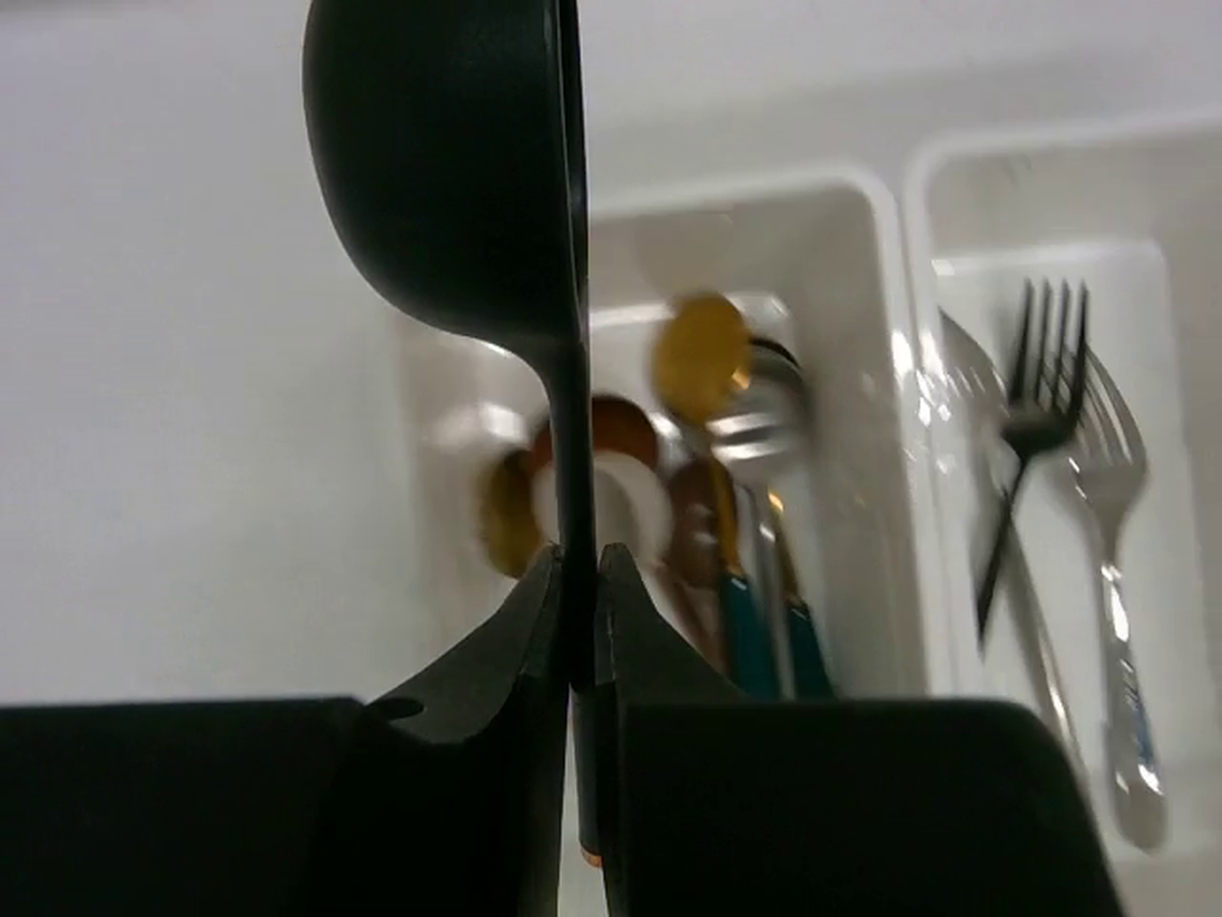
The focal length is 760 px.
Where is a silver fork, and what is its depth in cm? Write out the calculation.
Pixel: (1110, 463)
Edge pixels: (1103, 365), (1129, 838)
Size in pixels = √((1129 - 1103)² + (838 - 365)²) = 474 px
Actual size ≈ 18.0 cm
Distance from the camera = focal length × actual size / size in pixels = 760 × 18.0 / 474 = 28.9 cm
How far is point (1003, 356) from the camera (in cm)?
28.1
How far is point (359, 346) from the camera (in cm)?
29.6
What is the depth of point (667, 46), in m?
0.29
